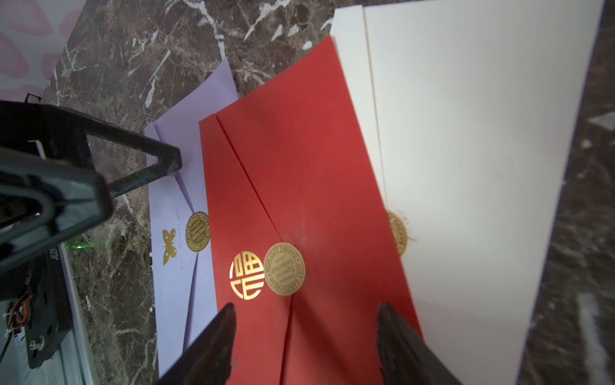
### If I exchange the positions of the lilac envelope and the gold seal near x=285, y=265, which way does the gold seal travel in this photo, right or left?
left

### Would moving the gripper right in the camera's view bring it closer to the gold butterfly?
no

### Told to pick the object farther left in the photo, which should the robot choose: the gold seal or the lilac envelope?
the lilac envelope

### Could a small rightward step, from the camera's view, help line the gripper up with the gold butterfly?
no

